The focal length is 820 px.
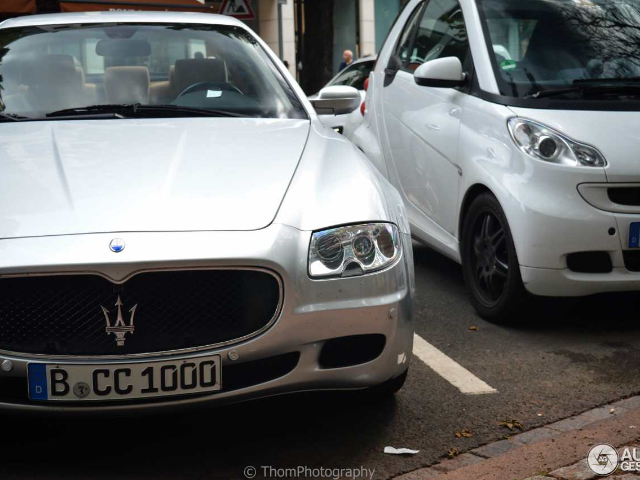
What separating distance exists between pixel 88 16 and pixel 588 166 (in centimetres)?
271

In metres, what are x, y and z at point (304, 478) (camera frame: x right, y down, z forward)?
(-0.05, 0.78, 2.67)

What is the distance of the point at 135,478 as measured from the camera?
266cm

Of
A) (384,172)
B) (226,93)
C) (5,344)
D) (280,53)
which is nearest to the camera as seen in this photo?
(5,344)

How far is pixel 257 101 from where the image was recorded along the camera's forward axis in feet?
12.7

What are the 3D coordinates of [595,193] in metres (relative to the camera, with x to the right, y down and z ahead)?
(1.32, -0.22, 3.92)

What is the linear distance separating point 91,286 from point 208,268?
36 centimetres

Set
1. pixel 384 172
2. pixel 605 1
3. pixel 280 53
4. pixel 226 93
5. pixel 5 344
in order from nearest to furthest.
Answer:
pixel 5 344, pixel 226 93, pixel 605 1, pixel 384 172, pixel 280 53

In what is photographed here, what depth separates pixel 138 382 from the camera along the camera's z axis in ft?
8.13

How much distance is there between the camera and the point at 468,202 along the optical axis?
181 inches

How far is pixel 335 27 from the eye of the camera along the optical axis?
81.5ft

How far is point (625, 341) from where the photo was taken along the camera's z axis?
13.4ft

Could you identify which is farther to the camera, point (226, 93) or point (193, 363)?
point (226, 93)

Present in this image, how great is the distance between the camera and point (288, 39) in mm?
23631

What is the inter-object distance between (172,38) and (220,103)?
659 millimetres

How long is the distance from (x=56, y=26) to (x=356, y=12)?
2212 cm

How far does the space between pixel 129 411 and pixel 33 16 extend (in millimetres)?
2823

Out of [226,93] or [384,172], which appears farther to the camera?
[384,172]

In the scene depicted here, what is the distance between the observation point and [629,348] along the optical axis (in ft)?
13.1

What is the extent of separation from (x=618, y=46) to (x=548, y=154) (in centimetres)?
107

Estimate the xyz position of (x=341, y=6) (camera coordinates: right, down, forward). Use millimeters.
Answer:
(674, -7160, 25058)

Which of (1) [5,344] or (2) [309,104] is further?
(2) [309,104]

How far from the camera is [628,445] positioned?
285 centimetres
